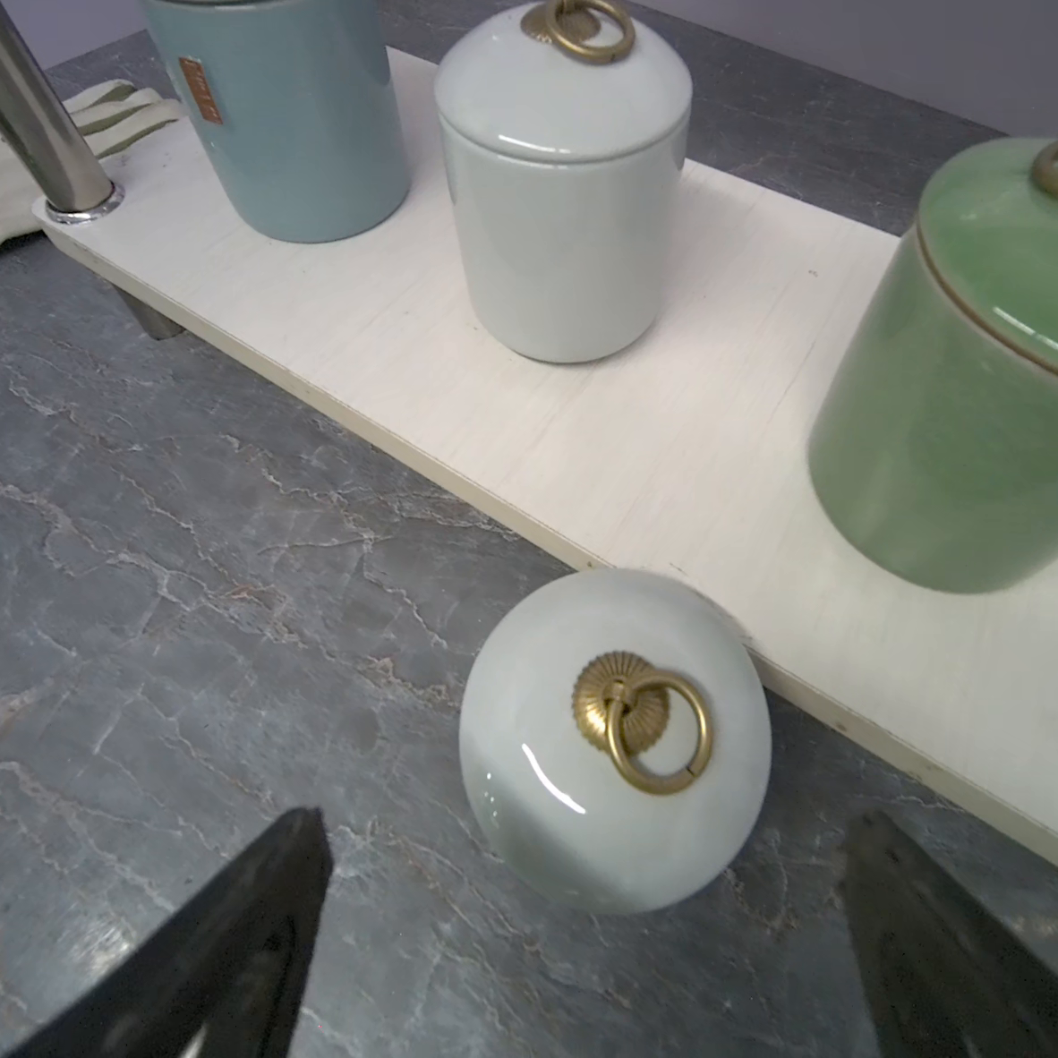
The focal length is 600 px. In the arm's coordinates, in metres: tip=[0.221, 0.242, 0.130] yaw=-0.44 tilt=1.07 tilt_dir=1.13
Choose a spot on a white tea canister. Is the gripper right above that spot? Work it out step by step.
White tea canister: pixel (611, 712)
Where the gripper would land: (579, 873)
Error right in the picture ≈ 0.007 m
Error up in the picture ≈ 0.028 m
Picture right, in the arm's axes = (cos(yaw), sin(yaw)) = (cos(-0.44), sin(-0.44)) = (0.905, -0.426)
Picture up, in the arm's axes = (-sin(yaw), cos(yaw)) = (0.426, 0.905)
Move = error right × picture right + error up × picture up = 0.007 × (0.905, -0.426) + 0.028 × (0.426, 0.905) = (0.018, 0.022) m
Target = tip + move = (0.221, 0.242) + (0.018, 0.022) = (0.239, 0.264) m
Distance to move = √(0.018² + 0.022²) = 0.028 m
Lined up (within 0.02 m)? 0.028 ≥ 0.02, so no
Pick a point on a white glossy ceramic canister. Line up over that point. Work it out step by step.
White glossy ceramic canister: pixel (564, 131)
Where the gripper would land: (579, 873)
Error right in the picture ≈ -0.007 m
Error up in the picture ≈ 0.153 m
Picture right, in the arm's axes = (cos(yaw), sin(yaw)) = (cos(-0.44), sin(-0.44)) = (0.905, -0.426)
Picture up, in the arm's axes = (-sin(yaw), cos(yaw)) = (0.426, 0.905)
Move = error right × picture right + error up × picture up = -0.007 × (0.905, -0.426) + 0.153 × (0.426, 0.905) = (0.059, 0.141) m
Target = tip + move = (0.221, 0.242) + (0.059, 0.141) = (0.280, 0.383) m
Distance to move = √(0.059² + 0.141²) = 0.153 m
Lined up to begin with (within 0.02 m)? 0.153 ≥ 0.02, so no
